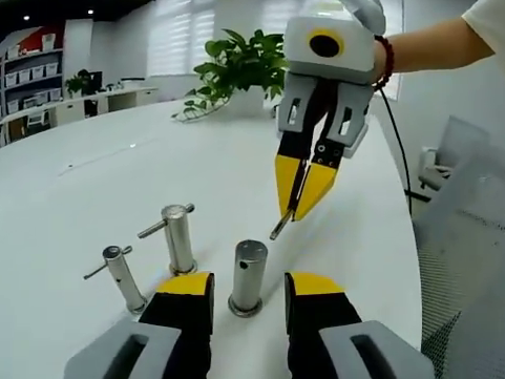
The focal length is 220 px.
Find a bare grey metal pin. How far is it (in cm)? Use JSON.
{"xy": [246, 303], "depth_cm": 14.4}
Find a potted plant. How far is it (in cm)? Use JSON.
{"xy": [242, 66], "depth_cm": 73.3}
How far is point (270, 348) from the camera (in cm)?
12.2
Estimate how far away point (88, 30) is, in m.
3.300
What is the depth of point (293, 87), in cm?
18.3
